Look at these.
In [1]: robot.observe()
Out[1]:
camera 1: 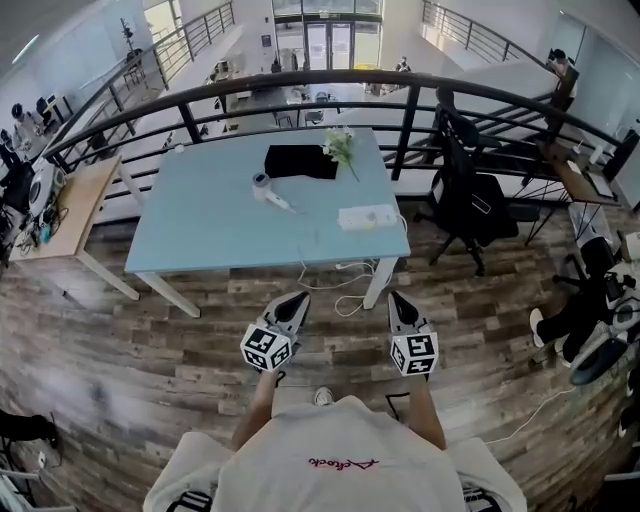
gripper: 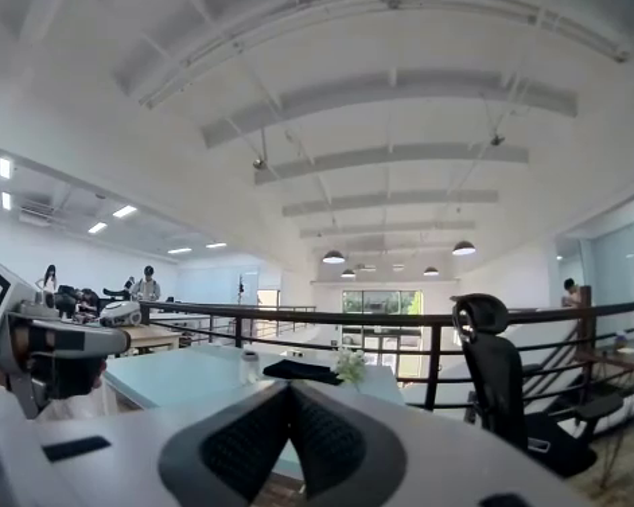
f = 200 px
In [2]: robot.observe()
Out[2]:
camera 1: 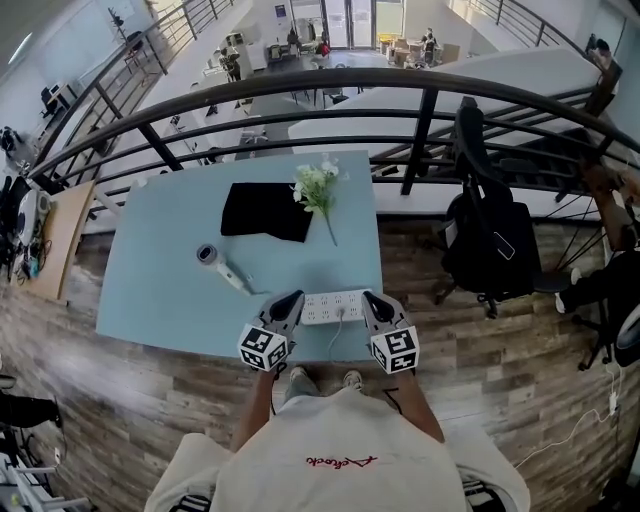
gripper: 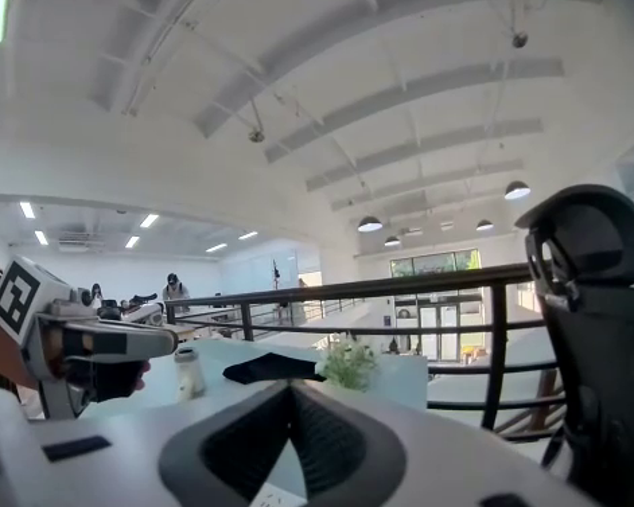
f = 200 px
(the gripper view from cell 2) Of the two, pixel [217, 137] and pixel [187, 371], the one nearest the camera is pixel [187, 371].
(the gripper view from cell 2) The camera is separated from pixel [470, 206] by 5.35 m.
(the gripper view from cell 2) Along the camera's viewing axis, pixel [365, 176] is 4.83 m out.
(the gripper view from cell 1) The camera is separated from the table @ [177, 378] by 0.57 m.
